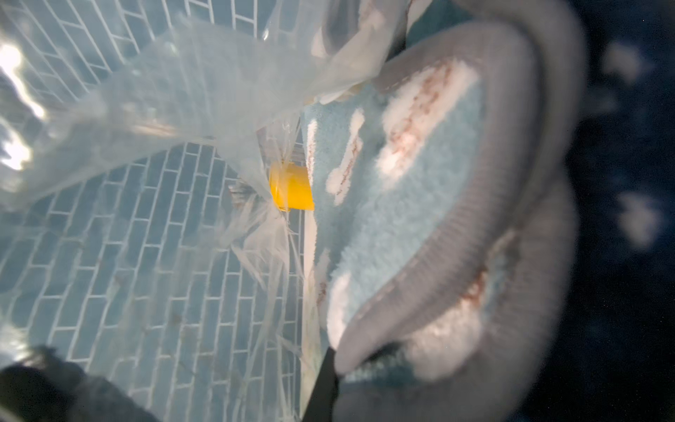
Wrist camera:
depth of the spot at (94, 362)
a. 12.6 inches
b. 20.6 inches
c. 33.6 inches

b. 20.6 inches

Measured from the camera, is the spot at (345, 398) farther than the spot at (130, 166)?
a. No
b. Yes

a. No

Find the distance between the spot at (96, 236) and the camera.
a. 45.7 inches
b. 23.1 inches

b. 23.1 inches

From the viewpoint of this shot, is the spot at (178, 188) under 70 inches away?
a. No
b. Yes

b. Yes

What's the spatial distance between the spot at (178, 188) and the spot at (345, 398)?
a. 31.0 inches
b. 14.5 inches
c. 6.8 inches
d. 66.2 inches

a. 31.0 inches

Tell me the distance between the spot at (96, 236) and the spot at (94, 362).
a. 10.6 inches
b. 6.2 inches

a. 10.6 inches

